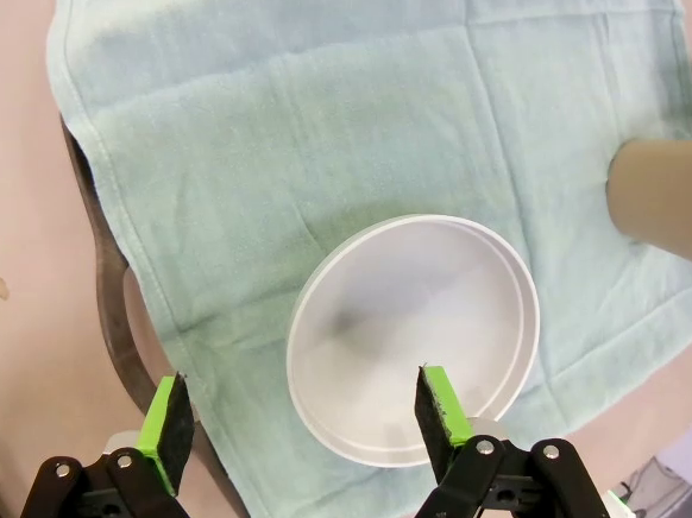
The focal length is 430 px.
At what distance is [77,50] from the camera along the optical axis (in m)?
0.14

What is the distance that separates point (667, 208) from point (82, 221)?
30.5 centimetres

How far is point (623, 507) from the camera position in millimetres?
449

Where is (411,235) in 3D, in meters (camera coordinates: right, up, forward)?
(0.028, 0.010, 0.183)

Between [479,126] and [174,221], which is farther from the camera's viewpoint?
[479,126]

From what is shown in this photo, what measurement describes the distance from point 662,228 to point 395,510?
0.23m

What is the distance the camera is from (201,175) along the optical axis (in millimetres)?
180

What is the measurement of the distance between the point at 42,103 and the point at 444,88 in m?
0.20

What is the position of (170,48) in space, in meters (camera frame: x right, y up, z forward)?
(-0.073, 0.089, 0.156)

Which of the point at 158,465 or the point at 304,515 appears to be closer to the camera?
the point at 158,465

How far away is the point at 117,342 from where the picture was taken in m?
0.16

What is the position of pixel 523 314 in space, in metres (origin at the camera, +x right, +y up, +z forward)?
(0.081, -0.025, 0.184)

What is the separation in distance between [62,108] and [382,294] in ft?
0.53

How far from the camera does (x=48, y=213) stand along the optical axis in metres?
0.18

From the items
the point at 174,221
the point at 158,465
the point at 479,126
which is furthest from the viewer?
the point at 479,126

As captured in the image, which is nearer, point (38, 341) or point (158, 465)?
point (158, 465)

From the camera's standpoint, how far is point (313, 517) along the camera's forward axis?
0.22 meters

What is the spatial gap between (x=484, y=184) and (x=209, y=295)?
0.15 m

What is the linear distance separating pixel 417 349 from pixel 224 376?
0.306ft

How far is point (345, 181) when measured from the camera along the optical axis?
0.20 m

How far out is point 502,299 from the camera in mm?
188

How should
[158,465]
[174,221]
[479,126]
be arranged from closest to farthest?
[158,465] < [174,221] < [479,126]

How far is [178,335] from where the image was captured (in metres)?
0.19
